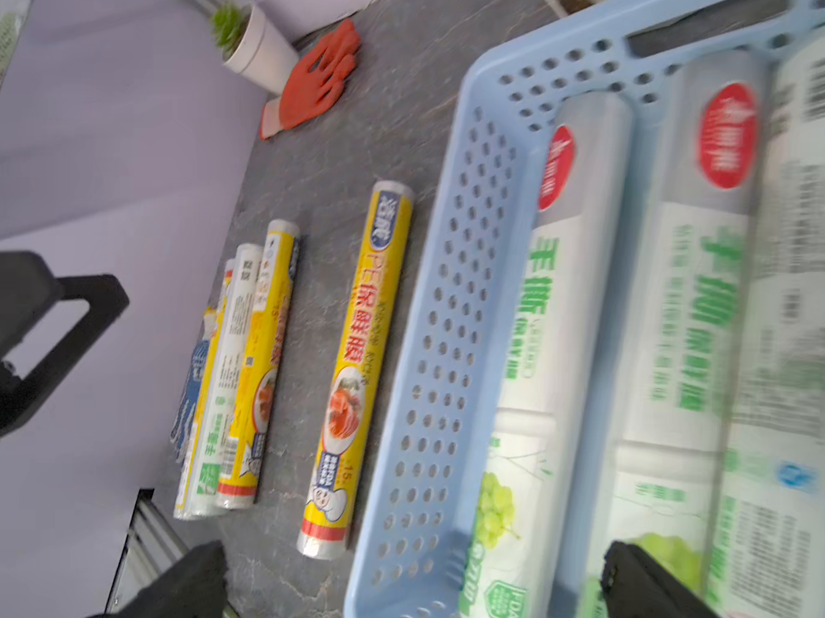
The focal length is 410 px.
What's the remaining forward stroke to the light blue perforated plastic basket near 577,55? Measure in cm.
21.9 cm
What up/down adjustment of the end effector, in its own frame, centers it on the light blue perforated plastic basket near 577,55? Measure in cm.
Up by 11.8 cm
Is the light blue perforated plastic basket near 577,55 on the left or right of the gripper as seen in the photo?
Right
